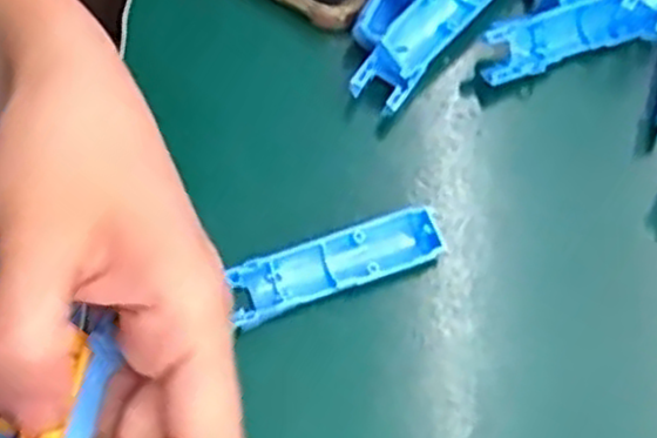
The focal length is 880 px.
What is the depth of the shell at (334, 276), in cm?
28.9
